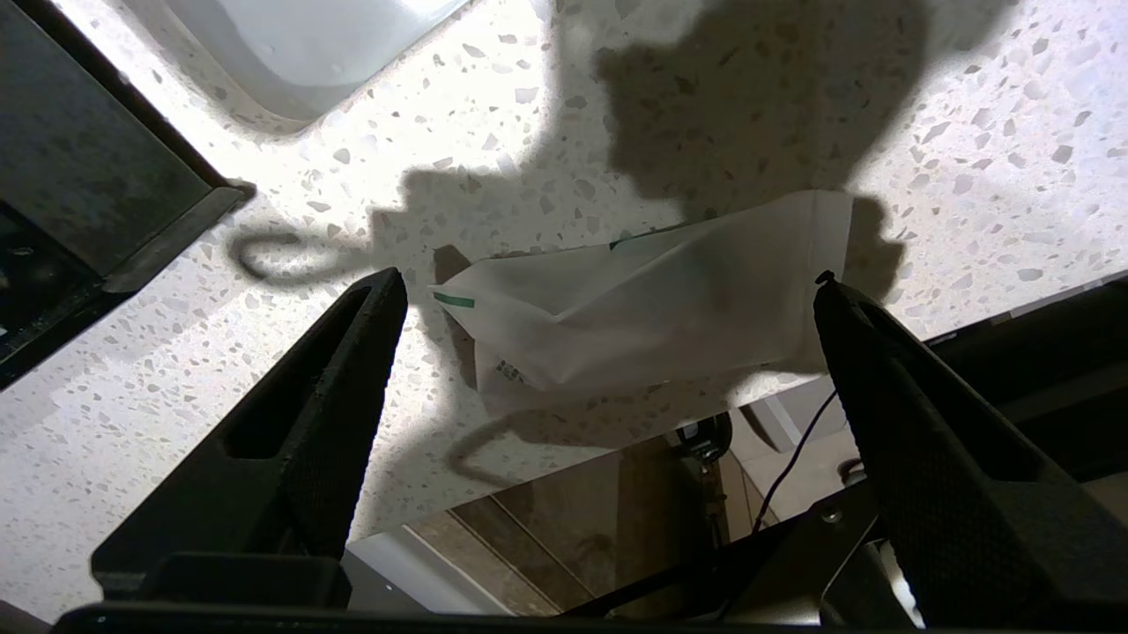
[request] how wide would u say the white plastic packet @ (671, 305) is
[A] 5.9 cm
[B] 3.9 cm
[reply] B
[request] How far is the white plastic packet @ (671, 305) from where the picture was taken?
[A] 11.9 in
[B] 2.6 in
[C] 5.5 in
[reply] C
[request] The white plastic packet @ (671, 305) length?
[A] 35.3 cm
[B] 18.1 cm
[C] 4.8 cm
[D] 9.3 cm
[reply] D
